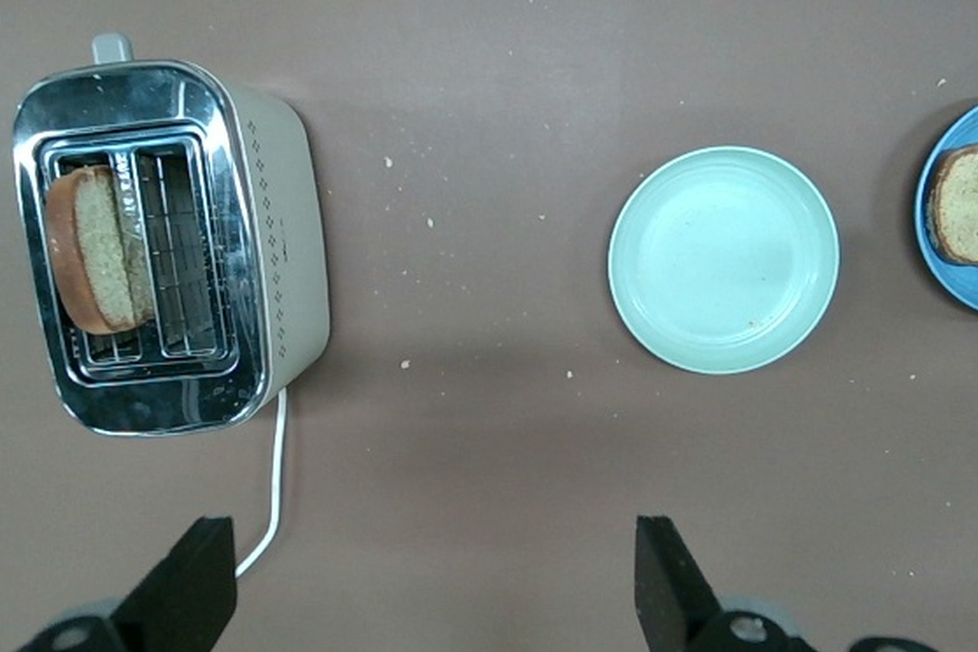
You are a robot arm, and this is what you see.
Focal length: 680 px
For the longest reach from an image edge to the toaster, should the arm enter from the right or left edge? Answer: Right.
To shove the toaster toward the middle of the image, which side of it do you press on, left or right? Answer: Left.
